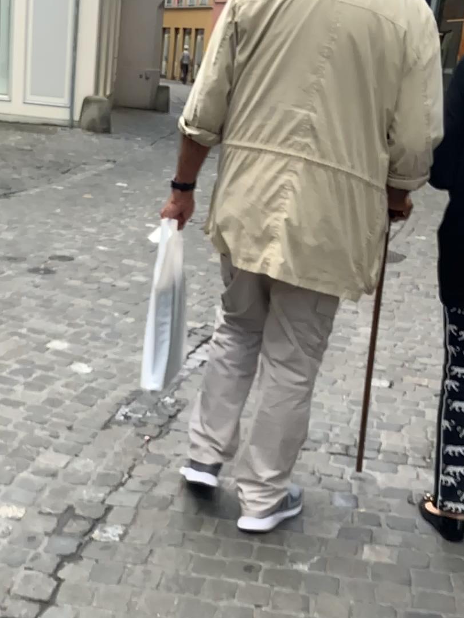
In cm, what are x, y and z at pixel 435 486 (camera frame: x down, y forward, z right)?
(50, 259, 57)

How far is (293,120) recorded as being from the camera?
222 cm

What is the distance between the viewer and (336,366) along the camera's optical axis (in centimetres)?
359

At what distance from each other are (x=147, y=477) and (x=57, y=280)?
227 centimetres

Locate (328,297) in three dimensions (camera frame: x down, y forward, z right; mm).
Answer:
(-29, 2399, 246)

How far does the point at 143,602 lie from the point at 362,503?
2.85 feet

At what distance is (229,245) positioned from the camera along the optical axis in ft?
7.69

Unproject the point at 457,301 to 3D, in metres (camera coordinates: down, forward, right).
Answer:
(-0.02, 2.51, 0.60)

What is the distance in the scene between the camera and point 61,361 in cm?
379

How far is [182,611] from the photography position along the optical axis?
2160 millimetres

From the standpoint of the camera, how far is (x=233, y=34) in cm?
226

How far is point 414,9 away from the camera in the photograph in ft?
7.42

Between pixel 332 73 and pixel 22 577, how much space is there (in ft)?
4.70

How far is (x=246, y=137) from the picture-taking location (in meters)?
2.28

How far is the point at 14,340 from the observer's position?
3.95 metres

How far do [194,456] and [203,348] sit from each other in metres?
0.36
